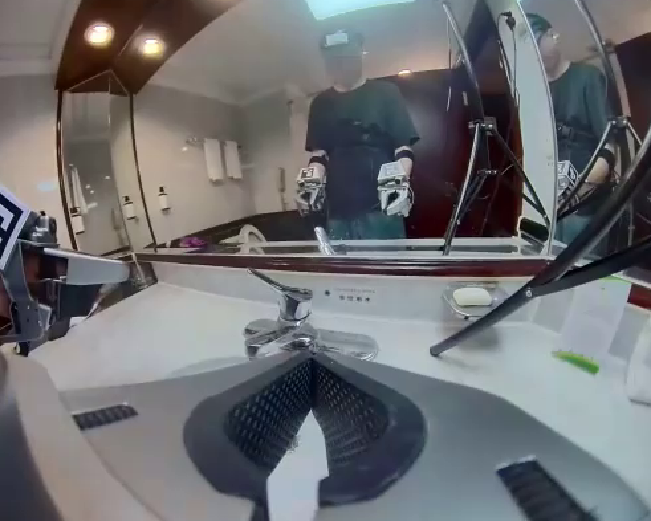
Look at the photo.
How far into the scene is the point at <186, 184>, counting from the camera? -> About 128.1 centimeters.
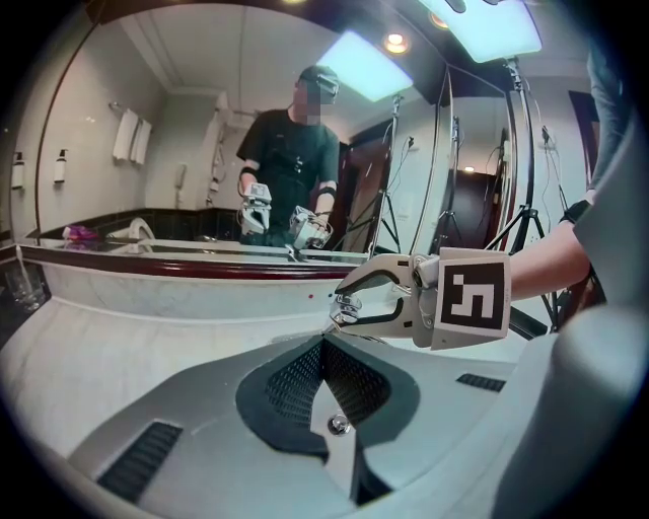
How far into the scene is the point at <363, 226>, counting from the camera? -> About 85.8 centimeters.
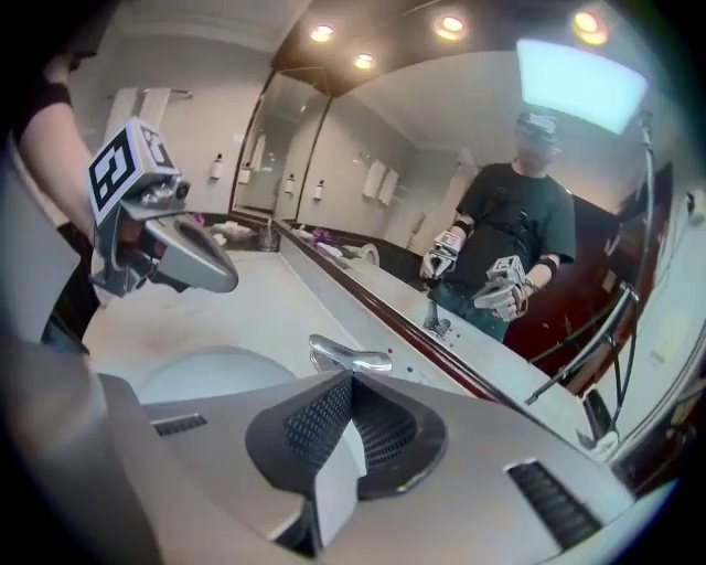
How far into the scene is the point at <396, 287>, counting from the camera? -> About 82.8 centimeters.
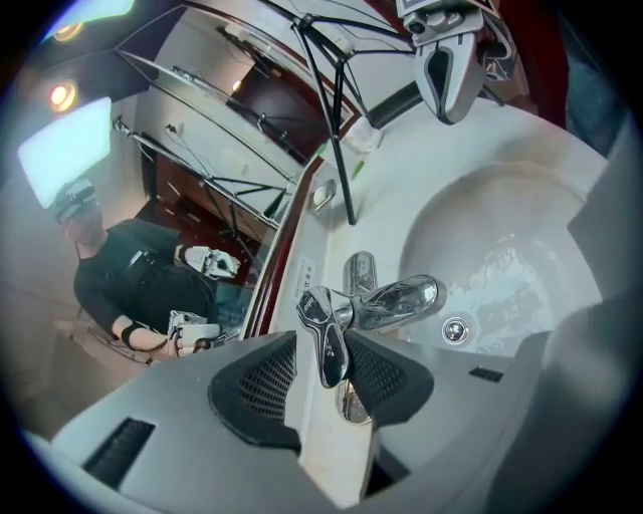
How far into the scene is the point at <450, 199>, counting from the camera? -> About 19.9 centimeters.
